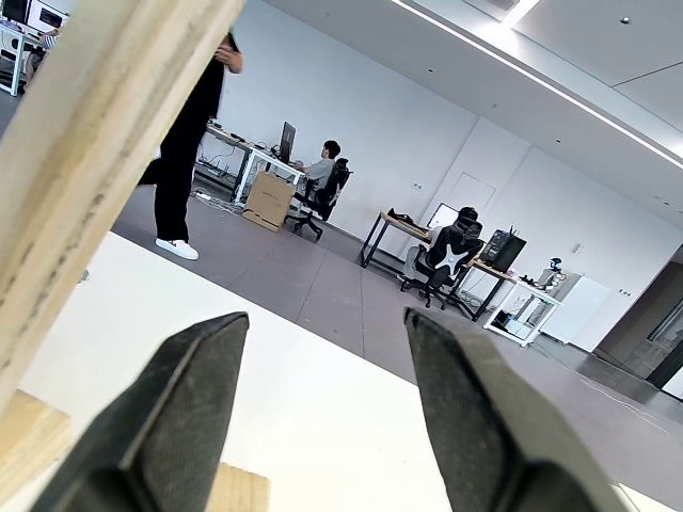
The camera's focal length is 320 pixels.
The surface at 448,363 lies at roughly 2.7 inches from the camera.
Taking depth into account, the surface at 448,363 and the surface at 235,383 are 2.3 inches apart.
The camera is separated from the surface at 455,332 by 2.8 inches.
In this image, the depth of the surface at 411,328 is roughly 3.6 inches.
